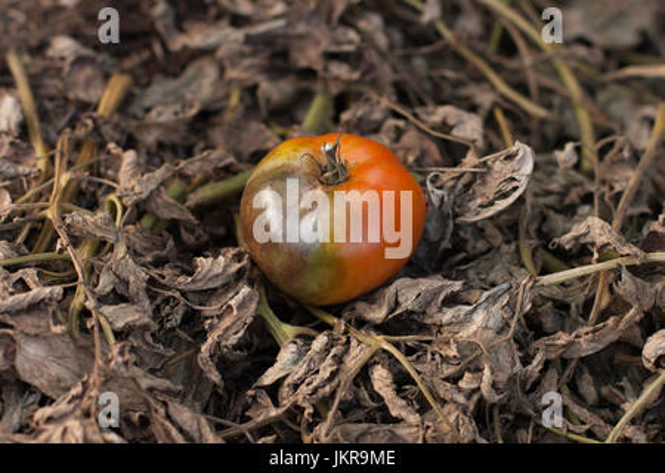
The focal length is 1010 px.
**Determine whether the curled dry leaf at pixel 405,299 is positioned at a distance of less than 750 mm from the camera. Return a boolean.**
true

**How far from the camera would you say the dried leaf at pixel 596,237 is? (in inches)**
Close to 14.9 in.

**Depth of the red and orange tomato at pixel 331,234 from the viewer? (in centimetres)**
I'd say 35.7 cm.

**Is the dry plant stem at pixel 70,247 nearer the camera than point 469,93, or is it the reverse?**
The dry plant stem at pixel 70,247 is in front.

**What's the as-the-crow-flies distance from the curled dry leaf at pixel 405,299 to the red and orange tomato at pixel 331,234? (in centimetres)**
Around 3.7 cm.

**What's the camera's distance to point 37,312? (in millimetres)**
It's about 346 mm away.

